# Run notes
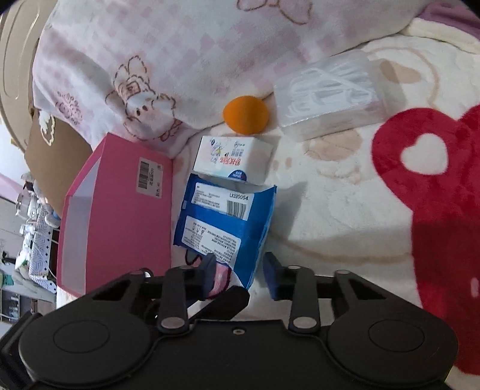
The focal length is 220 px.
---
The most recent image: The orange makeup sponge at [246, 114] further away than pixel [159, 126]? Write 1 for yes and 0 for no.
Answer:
0
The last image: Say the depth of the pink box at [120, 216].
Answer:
8.8 inches
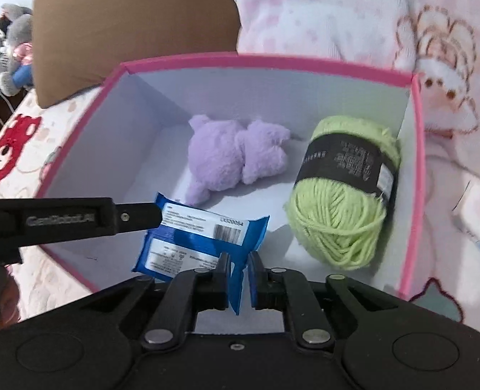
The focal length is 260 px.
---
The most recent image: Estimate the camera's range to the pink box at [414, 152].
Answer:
5.2 inches
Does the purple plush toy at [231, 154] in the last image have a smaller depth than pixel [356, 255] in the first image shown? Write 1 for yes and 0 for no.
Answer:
0
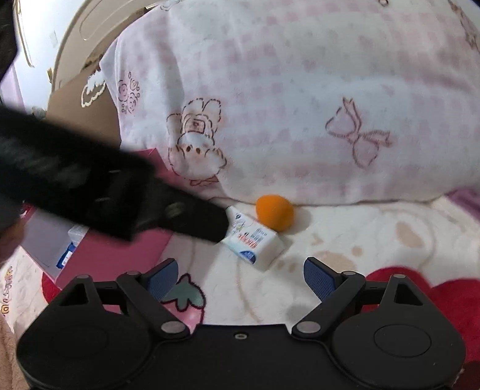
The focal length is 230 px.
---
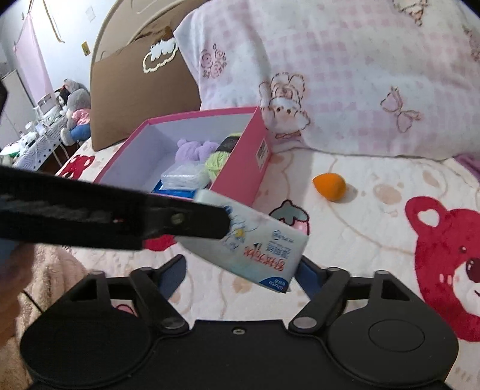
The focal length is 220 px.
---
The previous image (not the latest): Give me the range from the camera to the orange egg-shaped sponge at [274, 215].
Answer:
9.6 inches
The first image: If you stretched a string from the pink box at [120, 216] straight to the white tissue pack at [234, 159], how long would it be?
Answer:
5.5 inches
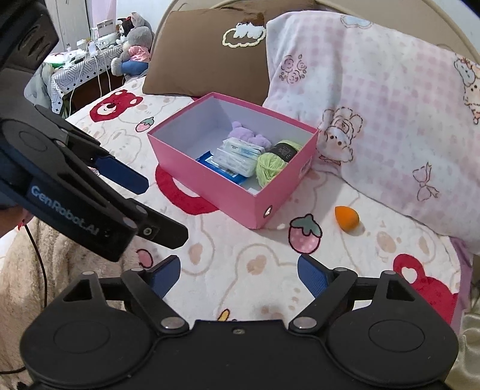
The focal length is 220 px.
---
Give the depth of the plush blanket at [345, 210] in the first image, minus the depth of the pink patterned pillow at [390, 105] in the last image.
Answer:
-7.1 inches
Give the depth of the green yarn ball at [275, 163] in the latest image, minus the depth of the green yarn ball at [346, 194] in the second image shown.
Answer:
9.0 inches
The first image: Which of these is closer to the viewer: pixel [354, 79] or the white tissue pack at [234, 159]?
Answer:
Pixel [354, 79]
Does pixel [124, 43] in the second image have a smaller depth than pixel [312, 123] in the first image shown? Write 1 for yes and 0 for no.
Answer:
0
